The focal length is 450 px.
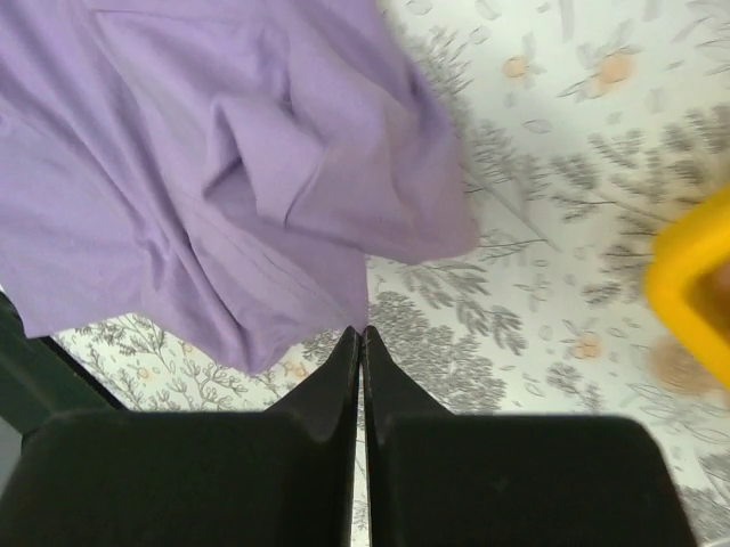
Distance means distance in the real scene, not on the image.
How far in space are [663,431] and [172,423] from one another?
299mm

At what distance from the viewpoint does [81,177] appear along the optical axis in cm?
29.7

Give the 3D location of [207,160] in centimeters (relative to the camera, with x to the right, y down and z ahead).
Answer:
(-8.4, -6.3, 23.7)

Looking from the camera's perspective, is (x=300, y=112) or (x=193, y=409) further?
(x=193, y=409)

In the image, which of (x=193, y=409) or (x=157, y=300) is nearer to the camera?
(x=157, y=300)

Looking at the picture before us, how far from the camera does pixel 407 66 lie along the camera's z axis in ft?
0.715

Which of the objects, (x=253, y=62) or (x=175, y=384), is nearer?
(x=253, y=62)

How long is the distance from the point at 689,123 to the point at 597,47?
54 mm

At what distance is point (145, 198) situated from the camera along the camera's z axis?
27.9cm

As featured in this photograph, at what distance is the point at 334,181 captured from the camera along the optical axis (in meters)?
0.211

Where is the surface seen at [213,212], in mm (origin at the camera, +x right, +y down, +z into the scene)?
(-83, -36, 245)

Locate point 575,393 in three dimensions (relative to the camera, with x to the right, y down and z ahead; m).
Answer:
(0.123, 0.067, 0.260)

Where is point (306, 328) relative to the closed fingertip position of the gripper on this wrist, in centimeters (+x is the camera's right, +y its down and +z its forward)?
(-3.5, 1.2, 12.9)

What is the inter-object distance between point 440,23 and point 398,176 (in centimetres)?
7.4

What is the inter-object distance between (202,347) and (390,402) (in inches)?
9.02

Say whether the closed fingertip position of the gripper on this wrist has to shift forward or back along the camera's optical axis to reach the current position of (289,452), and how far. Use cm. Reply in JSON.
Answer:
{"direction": "back", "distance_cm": 11.2}

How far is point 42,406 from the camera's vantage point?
400 mm

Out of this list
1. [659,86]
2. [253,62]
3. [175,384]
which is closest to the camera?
[659,86]

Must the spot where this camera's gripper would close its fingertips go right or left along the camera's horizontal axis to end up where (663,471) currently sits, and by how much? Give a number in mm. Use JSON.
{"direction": "right", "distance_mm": 22}

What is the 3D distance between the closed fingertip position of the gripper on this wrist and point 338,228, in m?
0.085

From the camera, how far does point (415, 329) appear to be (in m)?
0.273

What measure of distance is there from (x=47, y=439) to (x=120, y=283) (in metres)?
0.328

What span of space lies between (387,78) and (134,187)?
173 millimetres

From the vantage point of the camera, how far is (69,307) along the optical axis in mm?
345

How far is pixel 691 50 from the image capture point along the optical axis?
0.622 ft

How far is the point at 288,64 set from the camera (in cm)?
21.9

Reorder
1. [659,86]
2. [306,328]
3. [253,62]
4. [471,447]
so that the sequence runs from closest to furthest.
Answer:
[471,447] → [659,86] → [253,62] → [306,328]
